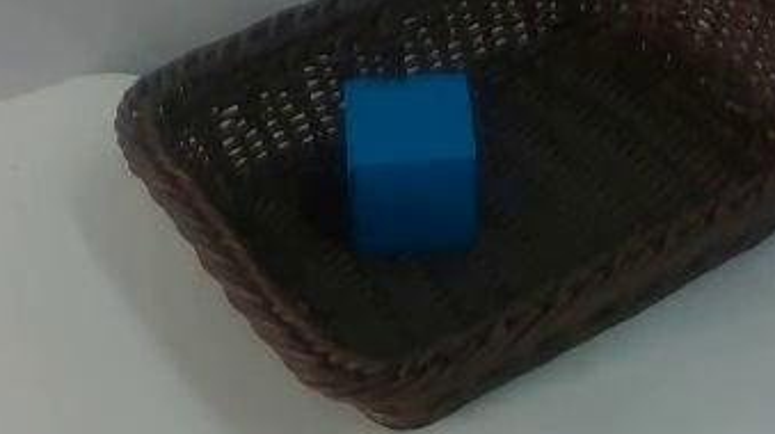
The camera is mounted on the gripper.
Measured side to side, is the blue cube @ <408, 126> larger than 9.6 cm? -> no
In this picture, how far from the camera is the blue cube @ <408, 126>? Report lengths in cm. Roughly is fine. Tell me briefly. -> Relative to the camera, the blue cube @ <408, 126> sits at a depth of 54 cm.
